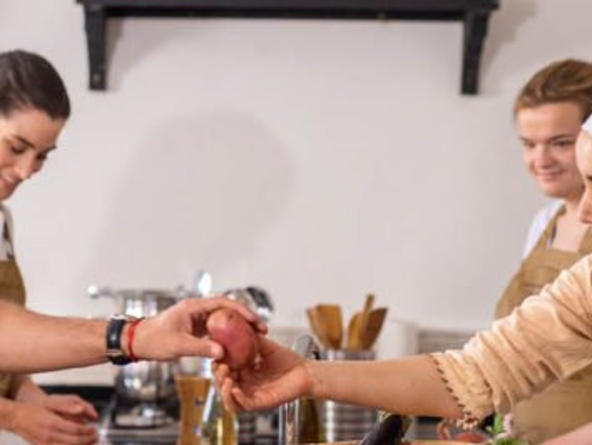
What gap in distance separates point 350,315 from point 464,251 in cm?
38

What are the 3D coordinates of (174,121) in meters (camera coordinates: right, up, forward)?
(-0.35, 0.29, 4.86)

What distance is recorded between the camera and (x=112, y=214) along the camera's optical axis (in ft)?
15.9

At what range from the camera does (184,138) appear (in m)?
4.85

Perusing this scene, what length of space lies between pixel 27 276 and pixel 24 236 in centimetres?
12

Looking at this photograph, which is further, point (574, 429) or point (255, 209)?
point (255, 209)

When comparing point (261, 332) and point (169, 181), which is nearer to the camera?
point (261, 332)

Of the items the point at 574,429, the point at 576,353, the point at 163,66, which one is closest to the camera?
the point at 576,353

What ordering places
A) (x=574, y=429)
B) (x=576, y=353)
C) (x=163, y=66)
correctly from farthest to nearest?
1. (x=163, y=66)
2. (x=574, y=429)
3. (x=576, y=353)

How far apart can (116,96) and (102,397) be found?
874 millimetres

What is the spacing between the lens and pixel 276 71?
4860 millimetres

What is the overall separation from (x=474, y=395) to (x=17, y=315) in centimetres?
68

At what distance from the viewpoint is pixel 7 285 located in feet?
11.1

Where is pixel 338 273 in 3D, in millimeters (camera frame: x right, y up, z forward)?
(123, -148, 4868)

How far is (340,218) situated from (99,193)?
70 centimetres

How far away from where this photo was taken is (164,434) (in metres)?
3.79

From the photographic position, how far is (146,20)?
483cm

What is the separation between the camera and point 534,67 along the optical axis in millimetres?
4830

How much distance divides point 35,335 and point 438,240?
8.29 ft

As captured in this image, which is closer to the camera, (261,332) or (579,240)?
(261,332)

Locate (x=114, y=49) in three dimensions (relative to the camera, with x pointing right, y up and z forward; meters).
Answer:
(-0.52, 0.50, 4.84)

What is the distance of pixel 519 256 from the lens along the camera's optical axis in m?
4.85

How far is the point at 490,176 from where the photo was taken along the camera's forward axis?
4.85m
